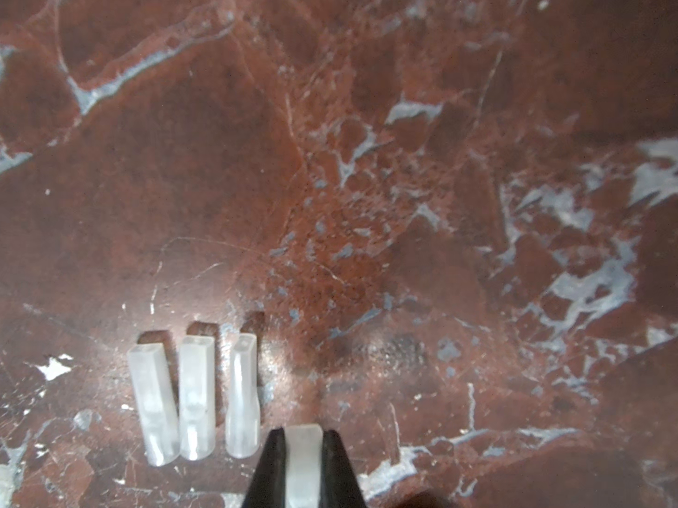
depth from camera for the spot at 145,284
a) 9.8 centimeters b) 20.5 centimeters
a) 9.8 centimeters
How far is it from the spot at 384,324 over to the spot at 72,387?
a) 23.8 centimeters b) 6.0 centimeters c) 12.0 centimeters
c) 12.0 centimeters
In this picture, how far from the camera is the spot at 384,324?
a) 4.7 centimeters b) 10.9 centimeters c) 3.1 centimeters d) 7.2 centimeters
b) 10.9 centimeters
What is the depth value of the spot at 460,145?
a) 2.0 centimeters b) 4.4 centimeters c) 9.6 centimeters
c) 9.6 centimeters
If I drew a straight line from the spot at 187,269 to the spot at 460,145, how long would it be?
a) 2.3 centimeters b) 1.2 centimeters c) 9.1 centimeters d) 4.6 centimeters
c) 9.1 centimeters
What's the distance to the spot at 483,89 from the camera position?
a) 5.2 centimeters b) 28.4 centimeters c) 16.2 centimeters d) 9.2 centimeters
d) 9.2 centimeters
How far away from the viewer does the spot at 72,387 sit?
a) 10.7 centimeters b) 6.7 centimeters
a) 10.7 centimeters
Need depth of the spot at 266,205 from the camera.
a) 9.5 centimeters b) 17.5 centimeters c) 2.8 centimeters d) 5.1 centimeters
a) 9.5 centimeters
